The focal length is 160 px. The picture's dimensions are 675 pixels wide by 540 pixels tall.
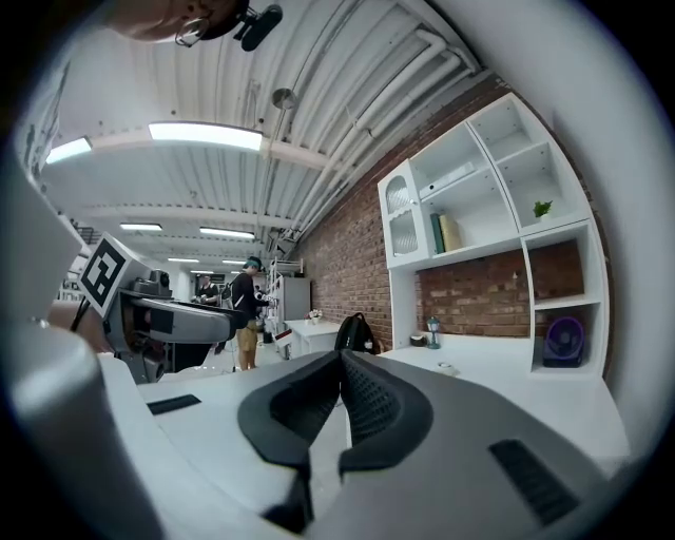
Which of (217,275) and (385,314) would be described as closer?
(385,314)

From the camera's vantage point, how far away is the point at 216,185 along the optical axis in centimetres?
218.1

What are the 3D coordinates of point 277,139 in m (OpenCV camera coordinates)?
(-0.759, -1.625, 1.574)

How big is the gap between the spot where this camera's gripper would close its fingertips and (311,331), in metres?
1.934

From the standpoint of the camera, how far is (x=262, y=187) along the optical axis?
7.738ft

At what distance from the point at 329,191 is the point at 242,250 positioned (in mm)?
3734

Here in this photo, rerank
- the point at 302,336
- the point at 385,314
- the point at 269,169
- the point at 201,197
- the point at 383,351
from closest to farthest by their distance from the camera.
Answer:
1. the point at 383,351
2. the point at 385,314
3. the point at 302,336
4. the point at 269,169
5. the point at 201,197

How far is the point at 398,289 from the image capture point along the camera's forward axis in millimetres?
1007

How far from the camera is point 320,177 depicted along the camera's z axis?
72.66 inches

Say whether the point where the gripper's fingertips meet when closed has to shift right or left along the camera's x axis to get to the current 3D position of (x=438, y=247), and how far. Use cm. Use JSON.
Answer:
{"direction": "right", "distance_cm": 54.8}

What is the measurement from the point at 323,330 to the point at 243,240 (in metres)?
3.811

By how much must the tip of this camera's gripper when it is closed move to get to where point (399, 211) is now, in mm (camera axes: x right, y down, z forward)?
(380, -427, 824)

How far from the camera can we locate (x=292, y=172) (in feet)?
7.203

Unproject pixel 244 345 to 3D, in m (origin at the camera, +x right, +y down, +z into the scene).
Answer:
(-1.199, 0.935, 1.736)

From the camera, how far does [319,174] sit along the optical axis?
2.254 m

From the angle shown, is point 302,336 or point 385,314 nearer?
point 385,314

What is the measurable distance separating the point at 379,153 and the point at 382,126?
1.218 feet

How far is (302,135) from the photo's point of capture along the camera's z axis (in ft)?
5.091

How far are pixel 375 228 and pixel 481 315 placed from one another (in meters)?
1.219

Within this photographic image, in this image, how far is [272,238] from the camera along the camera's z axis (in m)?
4.161

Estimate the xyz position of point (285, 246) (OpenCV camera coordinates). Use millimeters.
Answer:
(-1500, -693, 4275)

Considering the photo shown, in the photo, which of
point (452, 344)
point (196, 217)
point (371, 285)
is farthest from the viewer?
point (196, 217)

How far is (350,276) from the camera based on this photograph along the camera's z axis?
6.575 ft

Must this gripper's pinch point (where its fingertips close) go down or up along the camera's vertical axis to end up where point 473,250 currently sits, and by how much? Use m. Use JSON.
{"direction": "up", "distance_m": 0.147}

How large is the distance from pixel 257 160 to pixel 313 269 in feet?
6.912

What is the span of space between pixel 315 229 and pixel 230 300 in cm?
205.8

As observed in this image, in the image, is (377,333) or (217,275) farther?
(217,275)
